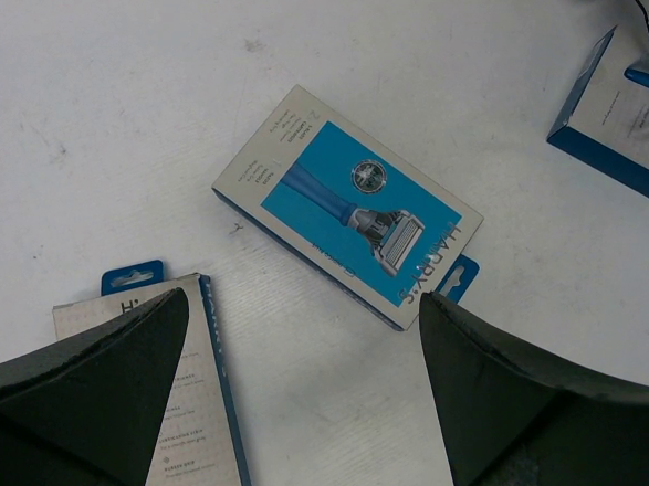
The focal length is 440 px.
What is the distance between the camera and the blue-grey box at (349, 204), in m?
0.343
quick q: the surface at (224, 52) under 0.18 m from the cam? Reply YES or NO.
NO
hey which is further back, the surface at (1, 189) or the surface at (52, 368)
surface at (1, 189)
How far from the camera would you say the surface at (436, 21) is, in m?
0.412
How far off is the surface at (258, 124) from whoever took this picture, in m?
0.388
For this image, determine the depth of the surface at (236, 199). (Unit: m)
0.339
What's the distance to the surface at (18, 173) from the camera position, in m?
0.371
